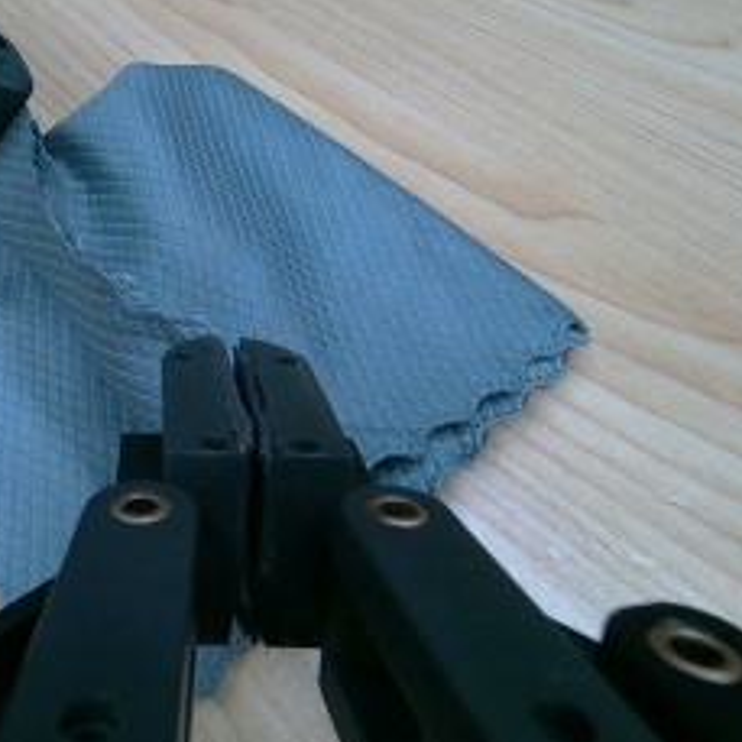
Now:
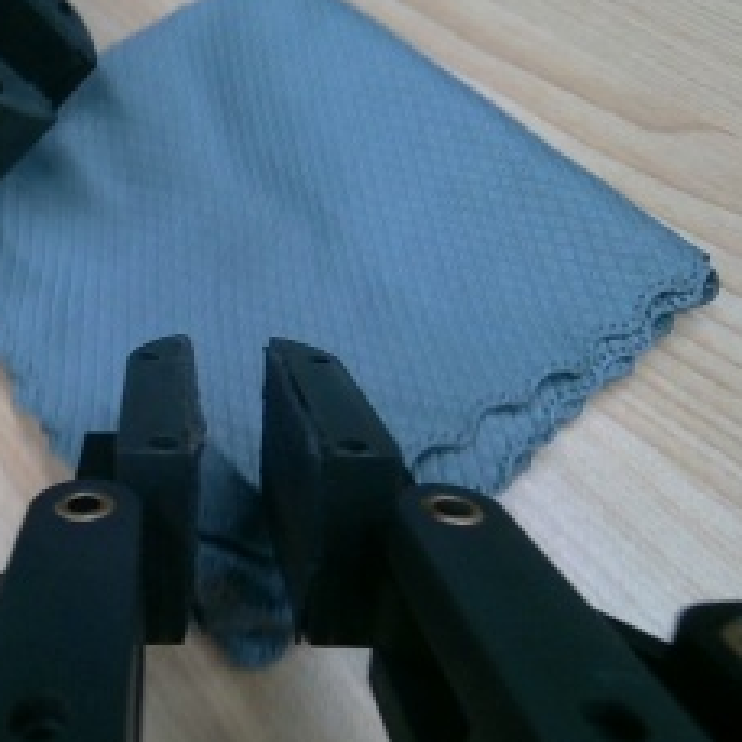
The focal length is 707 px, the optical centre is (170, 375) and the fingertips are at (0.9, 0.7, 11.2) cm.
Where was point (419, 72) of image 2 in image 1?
[330, 148]
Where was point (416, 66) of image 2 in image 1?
[326, 143]
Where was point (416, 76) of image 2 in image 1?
[328, 150]
